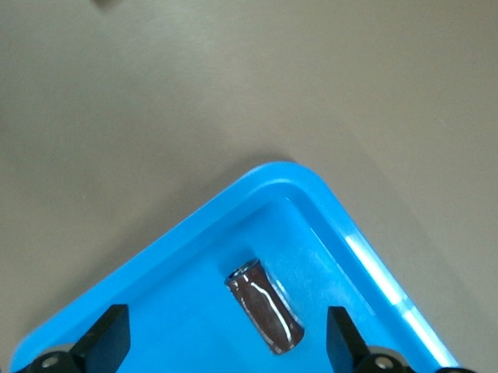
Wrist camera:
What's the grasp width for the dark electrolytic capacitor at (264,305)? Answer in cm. 2.7 cm
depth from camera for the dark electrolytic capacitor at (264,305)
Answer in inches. 8.9 in
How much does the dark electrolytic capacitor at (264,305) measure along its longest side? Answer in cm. 6.4 cm
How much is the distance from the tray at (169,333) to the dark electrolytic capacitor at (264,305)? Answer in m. 0.082 m
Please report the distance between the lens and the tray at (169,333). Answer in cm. 25.5 cm
